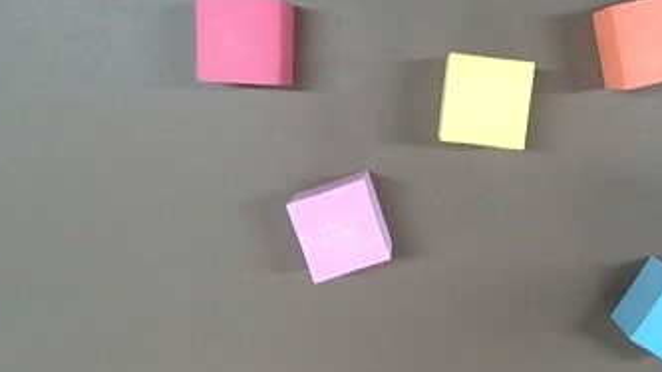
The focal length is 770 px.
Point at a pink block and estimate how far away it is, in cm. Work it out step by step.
Position in the image: (336, 219)
Edge pixels: (298, 242), (381, 214)
Span in pixels = √((381 - 298)² + (242 - 214)²) = 88 px
True span ≈ 6.4 cm
Distance = focal length × true span / span in pixels = 770 × 6.4 / 88 = 56.0 cm
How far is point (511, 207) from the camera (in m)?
0.624
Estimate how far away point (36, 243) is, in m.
0.622
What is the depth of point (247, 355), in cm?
64.3
